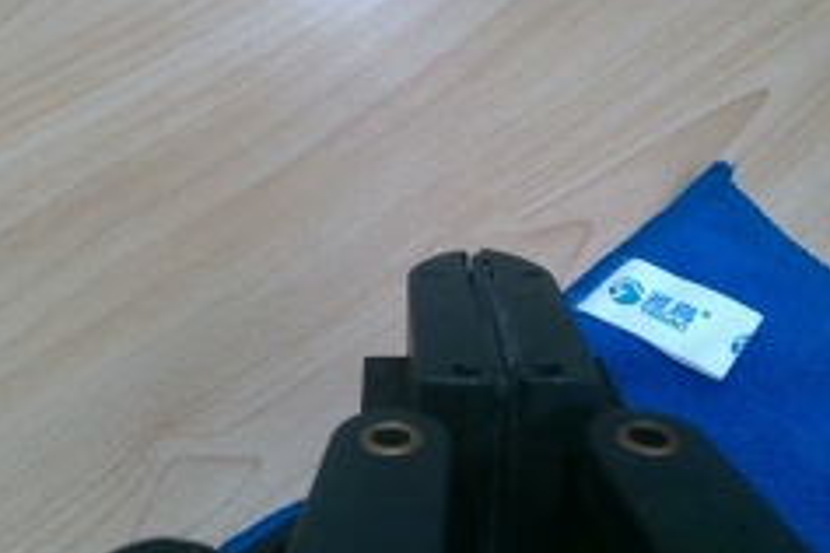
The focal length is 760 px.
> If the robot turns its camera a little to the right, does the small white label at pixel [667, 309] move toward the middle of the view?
yes
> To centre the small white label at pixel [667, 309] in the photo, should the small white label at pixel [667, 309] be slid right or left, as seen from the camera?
left
